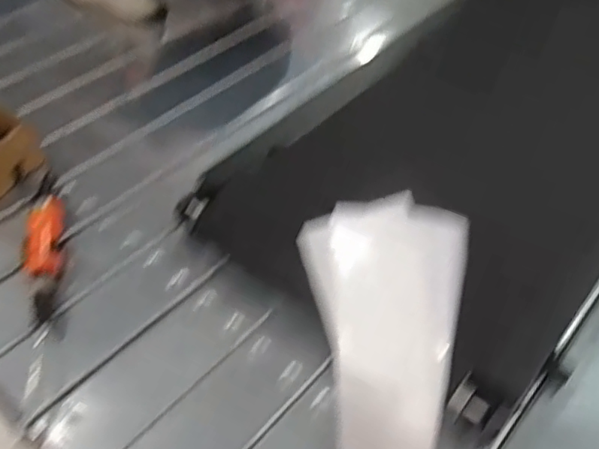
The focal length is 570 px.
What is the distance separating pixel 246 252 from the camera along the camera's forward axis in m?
0.859

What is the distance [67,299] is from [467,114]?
35.62 inches

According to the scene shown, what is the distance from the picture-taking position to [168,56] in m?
1.288

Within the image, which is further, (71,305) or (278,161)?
(278,161)

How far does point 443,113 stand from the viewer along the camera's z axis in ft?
4.096

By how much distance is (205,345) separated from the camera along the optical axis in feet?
2.254

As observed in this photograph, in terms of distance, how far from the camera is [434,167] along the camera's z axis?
4.035 ft

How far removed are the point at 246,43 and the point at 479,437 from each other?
892mm

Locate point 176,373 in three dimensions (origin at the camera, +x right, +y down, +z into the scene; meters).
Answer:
(-0.142, 0.172, 0.667)

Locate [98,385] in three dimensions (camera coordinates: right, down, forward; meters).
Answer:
(-0.230, 0.184, 0.666)

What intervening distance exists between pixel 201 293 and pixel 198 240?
0.105m

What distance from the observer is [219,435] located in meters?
0.618

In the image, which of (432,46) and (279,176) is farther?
(432,46)

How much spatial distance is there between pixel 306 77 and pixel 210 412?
2.263 feet

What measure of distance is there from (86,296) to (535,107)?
97.9 centimetres

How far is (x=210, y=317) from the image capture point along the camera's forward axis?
0.718 m

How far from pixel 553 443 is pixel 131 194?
0.679m

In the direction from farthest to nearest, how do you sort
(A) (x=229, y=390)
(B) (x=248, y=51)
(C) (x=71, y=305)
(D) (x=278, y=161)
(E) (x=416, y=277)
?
(B) (x=248, y=51) > (D) (x=278, y=161) > (C) (x=71, y=305) > (A) (x=229, y=390) > (E) (x=416, y=277)

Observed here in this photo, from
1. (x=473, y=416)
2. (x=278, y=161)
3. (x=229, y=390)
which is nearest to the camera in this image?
(x=473, y=416)

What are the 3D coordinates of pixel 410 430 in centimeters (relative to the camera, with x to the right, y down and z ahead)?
(7.0, 12.9, 35.4)

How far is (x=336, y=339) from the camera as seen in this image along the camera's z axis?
0.336m

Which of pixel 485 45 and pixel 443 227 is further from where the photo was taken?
pixel 485 45

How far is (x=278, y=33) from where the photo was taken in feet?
3.876
